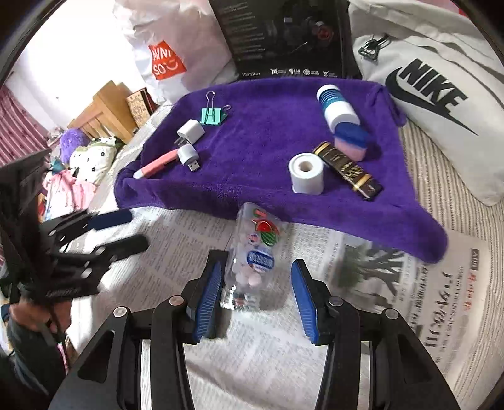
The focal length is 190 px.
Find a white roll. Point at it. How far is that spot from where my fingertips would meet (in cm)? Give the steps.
Where the fingertips would meet: at (257, 268), depth ≈ 12.9 cm
White roll: at (305, 167), depth ≈ 15.8 cm
Forward = object depth − fingertip depth = 15.8 − 12.9 = 2.9 cm
Right of the fingertips ≈ 4.1 cm
Down from the fingertips ≈ -7.7 cm
Straight-line distance = √(forward² + right² + down²) = √(2.9² + 4.1² + (-7.7)²) = 9.2 cm
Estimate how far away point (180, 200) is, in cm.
19.4
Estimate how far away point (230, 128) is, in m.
0.250
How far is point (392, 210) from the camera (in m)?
0.112
